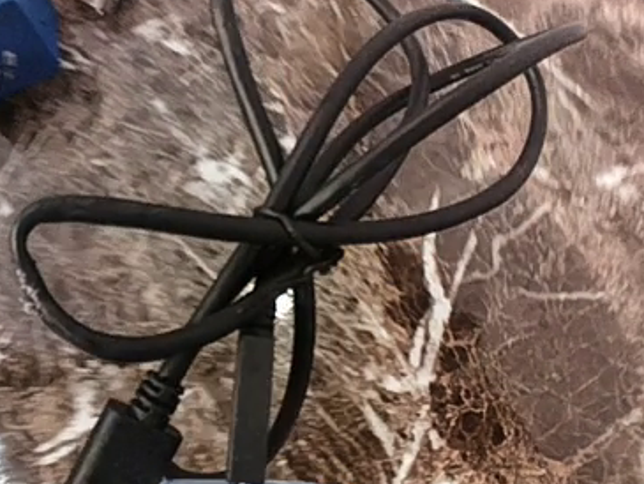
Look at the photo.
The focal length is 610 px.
deeper object, the spot at (309, 393) vs the spot at (288, 78) - The spot at (288, 78)
the spot at (269, 258) z distance from camera - 105 millimetres
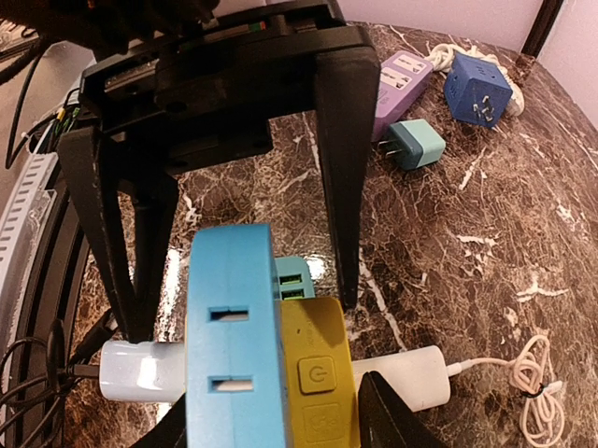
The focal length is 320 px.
deeper object, the teal adapter at pixel (411, 145) vs the blue plug at pixel (232, 345) - The teal adapter
the yellow block at pixel (318, 373) z distance from camera - 96 millimetres
